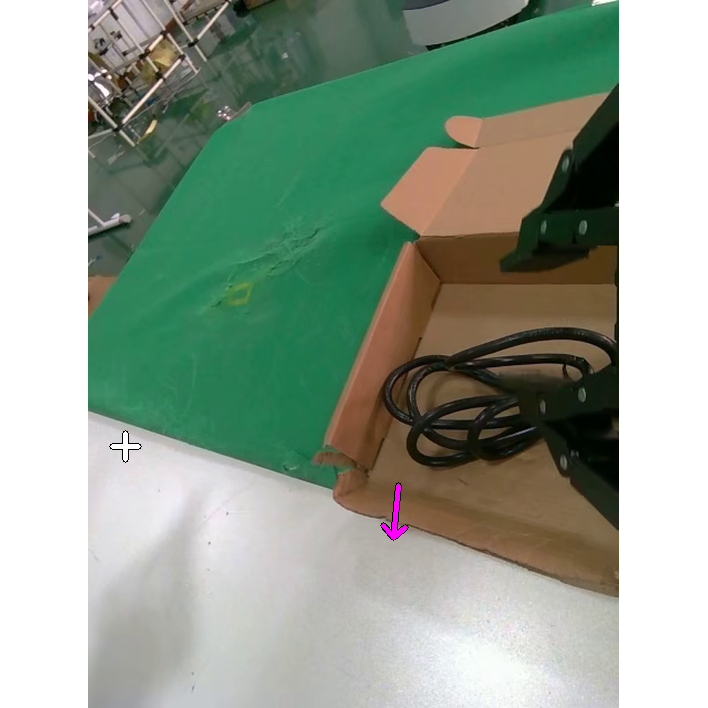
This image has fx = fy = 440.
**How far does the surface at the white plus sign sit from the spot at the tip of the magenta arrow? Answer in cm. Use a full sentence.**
distance from the spot at the tip of the magenta arrow to the surface at the white plus sign is roughly 32.4 cm

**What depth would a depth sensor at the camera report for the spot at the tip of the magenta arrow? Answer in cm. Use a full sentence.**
Measured from the camera, the spot at the tip of the magenta arrow is 28.9 cm away.

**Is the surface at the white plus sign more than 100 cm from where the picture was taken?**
nope

